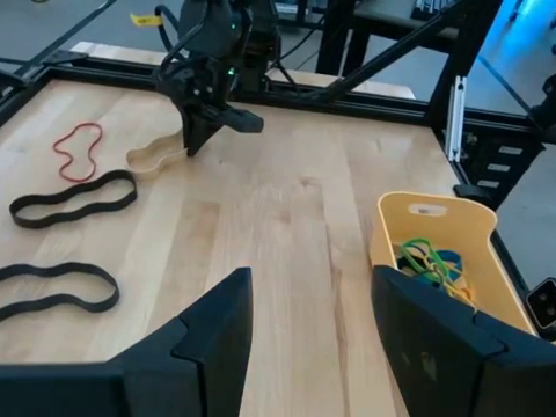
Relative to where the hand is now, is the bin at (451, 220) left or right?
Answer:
right
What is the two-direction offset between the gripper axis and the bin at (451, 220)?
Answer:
0.201 m right, then 0.108 m down
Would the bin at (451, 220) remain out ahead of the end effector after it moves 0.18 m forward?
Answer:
yes
